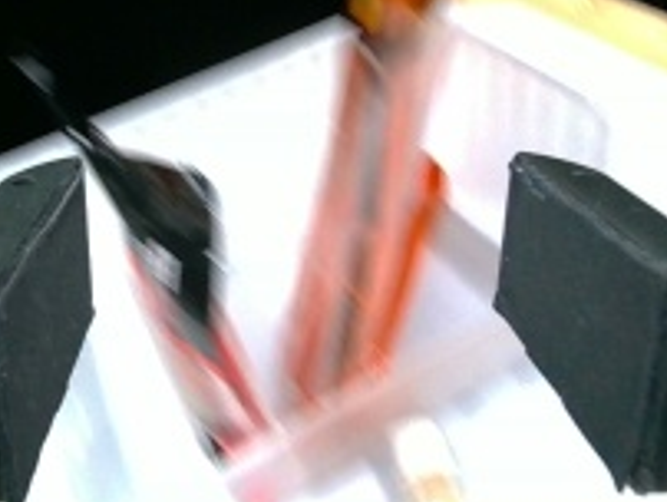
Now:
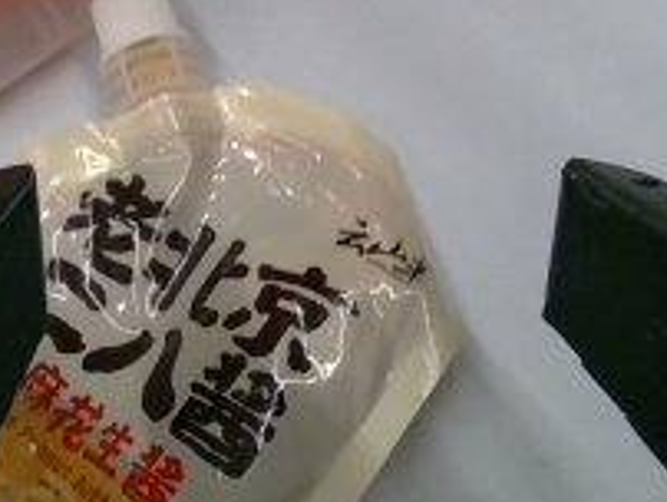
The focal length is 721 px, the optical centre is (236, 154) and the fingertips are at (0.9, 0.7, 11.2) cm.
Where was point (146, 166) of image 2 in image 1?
out of view
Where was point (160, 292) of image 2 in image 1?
out of view
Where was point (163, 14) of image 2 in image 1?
[441, 451]
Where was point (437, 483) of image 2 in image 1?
out of view
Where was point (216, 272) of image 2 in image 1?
out of view
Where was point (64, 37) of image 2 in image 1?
[364, 446]
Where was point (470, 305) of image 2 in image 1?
out of view
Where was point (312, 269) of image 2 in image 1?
out of view
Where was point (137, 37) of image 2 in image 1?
[425, 469]
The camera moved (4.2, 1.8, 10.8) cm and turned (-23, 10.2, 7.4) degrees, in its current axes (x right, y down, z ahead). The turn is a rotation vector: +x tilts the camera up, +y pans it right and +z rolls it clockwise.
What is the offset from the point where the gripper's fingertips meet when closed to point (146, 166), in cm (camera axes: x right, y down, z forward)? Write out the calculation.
Same point in image 1: out of view, so can't triangulate
Estimated depth ≈ 13.6 cm
Right of the camera = (x - centre x) × depth / focal length = (146 - 236) × 13.6 / 721 = -1.7 cm
Down from the camera = (y - centre y) × depth / focal length = (166 - 154) × 13.6 / 721 = 0.2 cm
From the fingertips = (right, down, depth) - fingertips = (-1.7, 0.2, 13.6) - (0.9, 0.7, 11.2) = (-2.6, -0.5, 2.4) cm
Between the fingers? no
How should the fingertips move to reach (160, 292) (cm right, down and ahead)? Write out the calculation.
Same point in image 1: out of view, so can't triangulate
Estimated depth ≈ 12.3 cm
Right of the camera = (x - centre x) × depth / focal length = (160 - 236) × 12.3 / 721 = -1.3 cm
Down from the camera = (y - centre y) × depth / focal length = (292 - 154) × 12.3 / 721 = 2.4 cm
From the fingertips = (right, down, depth) - fingertips = (-1.3, 2.4, 12.3) - (0.9, 0.7, 11.2) = (-2.2, 1.7, 1.1) cm
Between the fingers? no
